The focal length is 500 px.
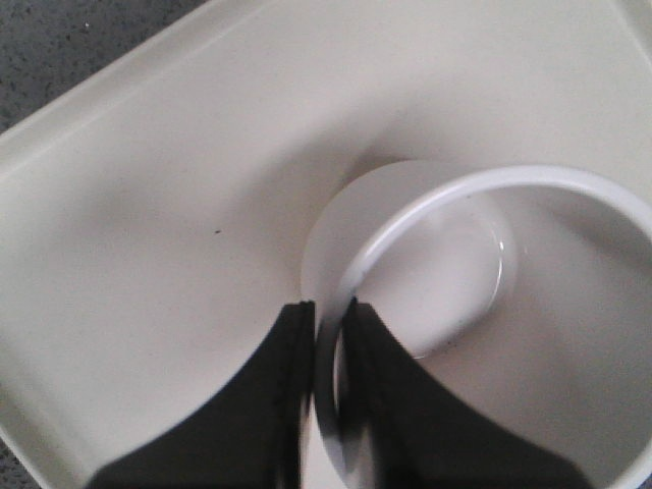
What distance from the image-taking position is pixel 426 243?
0.191 metres

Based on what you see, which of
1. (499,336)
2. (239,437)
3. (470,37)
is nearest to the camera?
(239,437)

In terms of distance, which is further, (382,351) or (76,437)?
(76,437)

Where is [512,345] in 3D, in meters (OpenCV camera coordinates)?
(0.065, 0.044, 0.177)

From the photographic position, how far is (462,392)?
17.6 centimetres

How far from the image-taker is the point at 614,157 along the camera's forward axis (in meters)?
0.218

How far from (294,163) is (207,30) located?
6.0cm

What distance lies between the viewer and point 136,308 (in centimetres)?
18.8

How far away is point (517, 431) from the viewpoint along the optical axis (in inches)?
6.07

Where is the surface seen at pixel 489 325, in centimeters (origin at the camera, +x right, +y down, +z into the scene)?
(6.1, 3.9, 18.9)

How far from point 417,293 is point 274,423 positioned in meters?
0.134

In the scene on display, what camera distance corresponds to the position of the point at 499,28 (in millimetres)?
211

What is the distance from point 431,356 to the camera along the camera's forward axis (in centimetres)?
19.6

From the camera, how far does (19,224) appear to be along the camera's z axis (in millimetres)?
182

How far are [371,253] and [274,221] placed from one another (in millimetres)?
100

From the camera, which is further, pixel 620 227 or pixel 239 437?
pixel 620 227

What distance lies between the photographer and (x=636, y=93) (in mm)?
220

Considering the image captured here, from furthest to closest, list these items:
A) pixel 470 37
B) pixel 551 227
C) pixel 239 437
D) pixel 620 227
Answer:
1. pixel 470 37
2. pixel 551 227
3. pixel 620 227
4. pixel 239 437

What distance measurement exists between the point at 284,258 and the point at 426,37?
10.7 cm

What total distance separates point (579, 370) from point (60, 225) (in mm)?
182

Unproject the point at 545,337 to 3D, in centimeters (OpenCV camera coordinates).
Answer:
(7.3, 3.9, 16.8)

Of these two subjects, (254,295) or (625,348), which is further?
(254,295)

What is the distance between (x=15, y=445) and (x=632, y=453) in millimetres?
191
